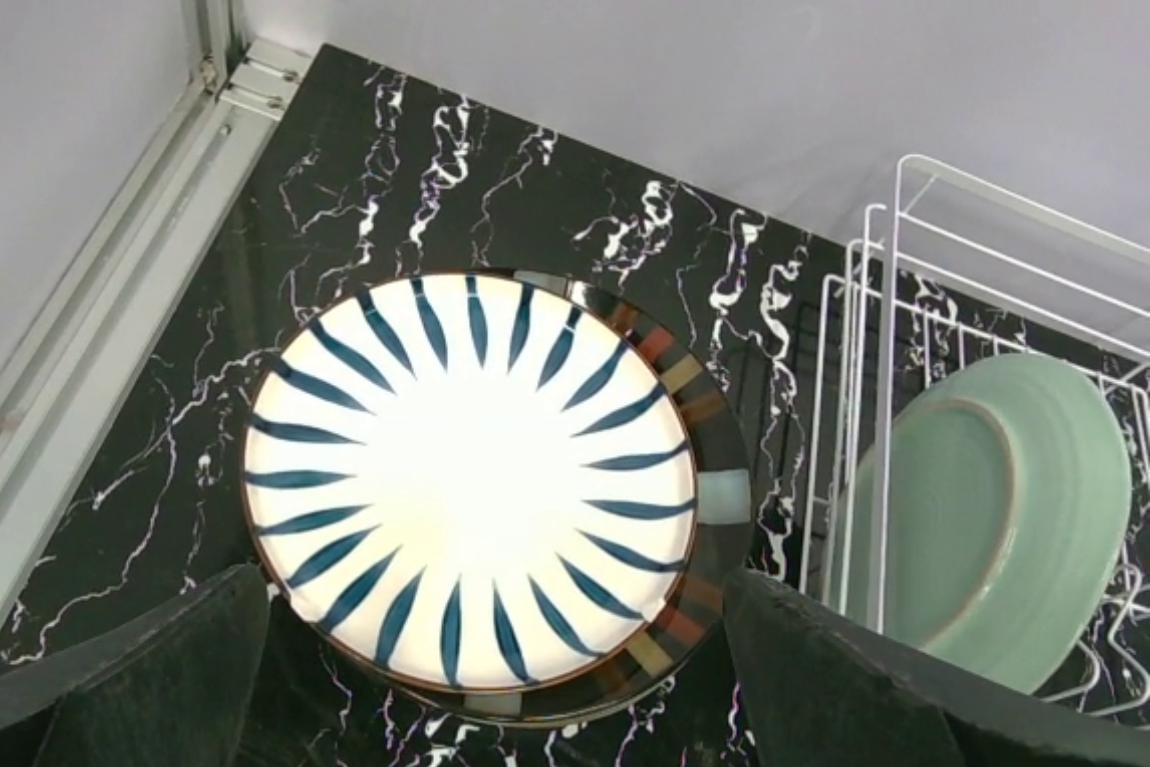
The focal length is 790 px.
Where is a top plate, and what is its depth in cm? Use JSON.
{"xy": [470, 472], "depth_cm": 35.4}
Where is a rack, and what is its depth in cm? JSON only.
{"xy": [964, 272], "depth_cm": 60.5}
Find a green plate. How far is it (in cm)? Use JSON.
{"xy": [1010, 452], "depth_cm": 33.6}
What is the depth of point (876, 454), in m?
0.403
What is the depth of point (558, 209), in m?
0.562
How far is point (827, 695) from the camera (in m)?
0.105
